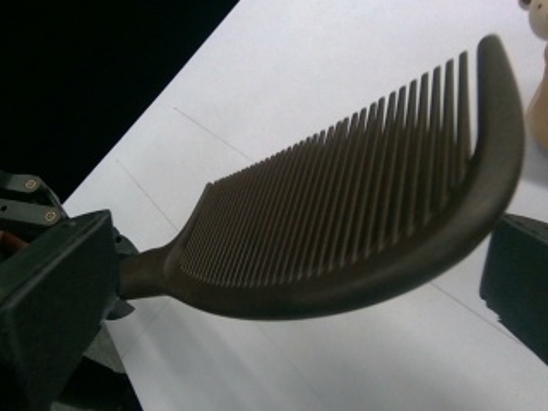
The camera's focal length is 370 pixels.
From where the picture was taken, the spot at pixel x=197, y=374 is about 265 mm away.
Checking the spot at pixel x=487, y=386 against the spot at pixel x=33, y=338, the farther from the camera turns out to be the spot at pixel x=487, y=386.
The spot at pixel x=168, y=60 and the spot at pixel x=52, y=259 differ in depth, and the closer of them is the spot at pixel x=52, y=259.
